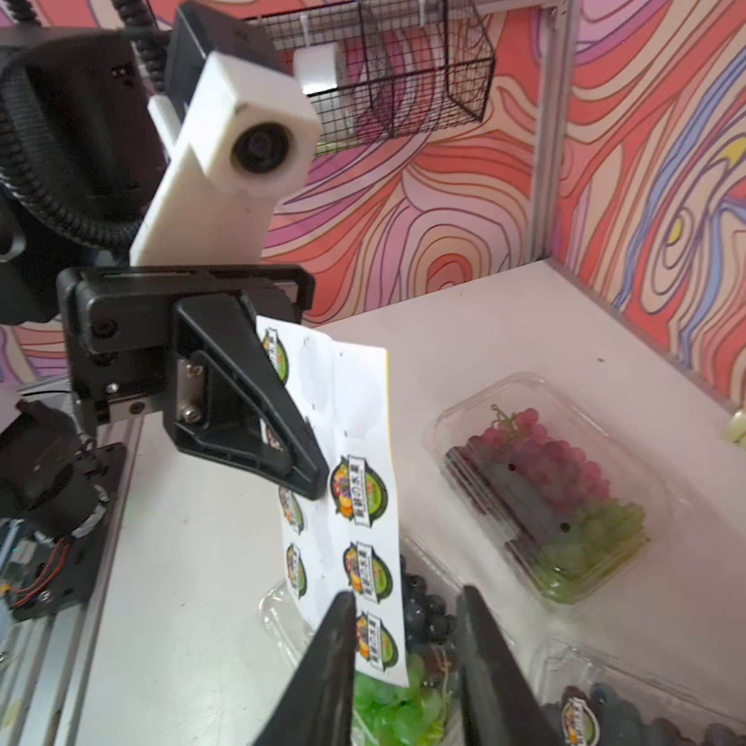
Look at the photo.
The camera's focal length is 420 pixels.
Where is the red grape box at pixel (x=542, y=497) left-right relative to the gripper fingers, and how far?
Lining my fingers up with the red grape box at pixel (x=542, y=497) takes a sideways move of 119 millimetres to the right.
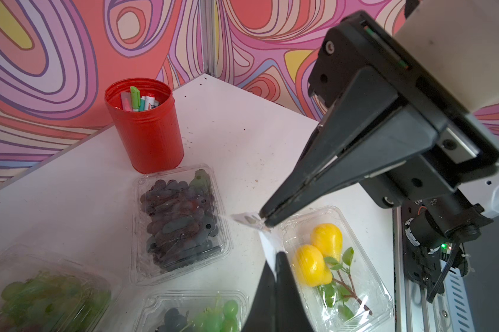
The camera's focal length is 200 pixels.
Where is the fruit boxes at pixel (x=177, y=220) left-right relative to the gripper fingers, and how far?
Lining my fingers up with the fruit boxes at pixel (x=177, y=220) takes a sideways move of 149 millimetres to the left.
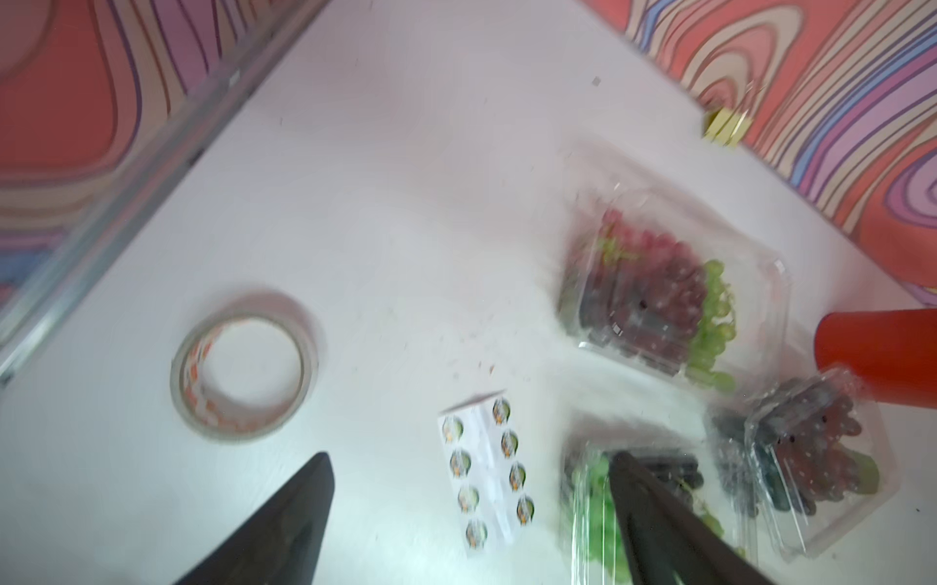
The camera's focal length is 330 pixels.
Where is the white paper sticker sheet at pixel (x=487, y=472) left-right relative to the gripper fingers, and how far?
Lining my fingers up with the white paper sticker sheet at pixel (x=487, y=472) takes a sideways move of 15 millimetres to the right.
